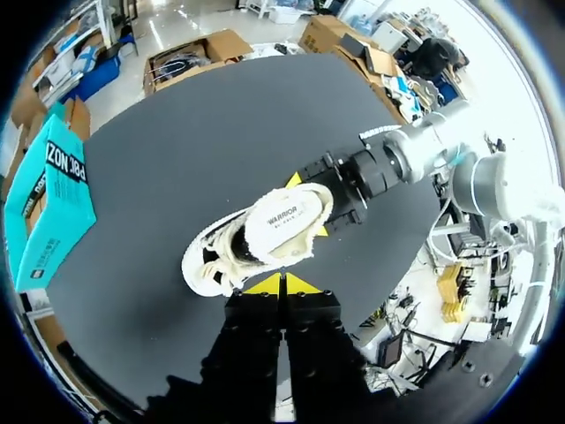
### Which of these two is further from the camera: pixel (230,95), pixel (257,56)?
pixel (257,56)

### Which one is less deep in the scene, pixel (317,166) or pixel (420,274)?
pixel (317,166)

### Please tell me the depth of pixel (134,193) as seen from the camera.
about 10.1 inches

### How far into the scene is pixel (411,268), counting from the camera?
about 52.2 inches

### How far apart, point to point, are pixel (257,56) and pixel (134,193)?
about 50.9 inches

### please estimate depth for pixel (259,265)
about 8.5 inches

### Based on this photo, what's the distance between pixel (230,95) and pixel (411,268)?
about 70.3 inches

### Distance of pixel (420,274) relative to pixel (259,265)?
about 72.8 inches

